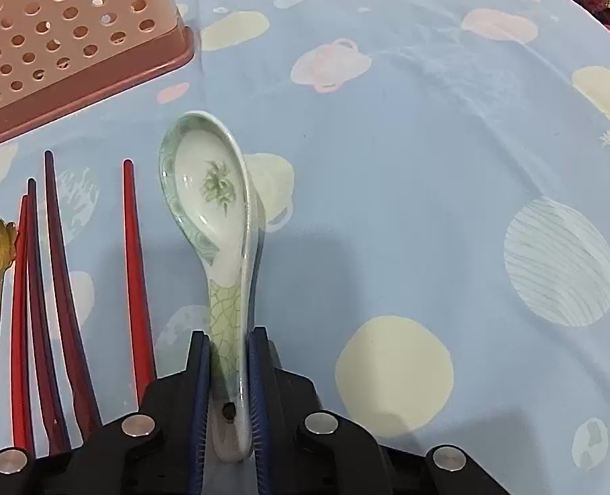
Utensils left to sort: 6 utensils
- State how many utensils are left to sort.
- 6 utensils
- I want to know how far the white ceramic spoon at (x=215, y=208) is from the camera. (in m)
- Somewhere near 0.143 meters.
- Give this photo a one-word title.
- Tableware
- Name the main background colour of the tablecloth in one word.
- Blue
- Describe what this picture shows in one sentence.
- A black gripper is positioned around the handle of a patterned ceramic spoon on a tablecloth, with several chopsticks and a perforated plastic container to the left.
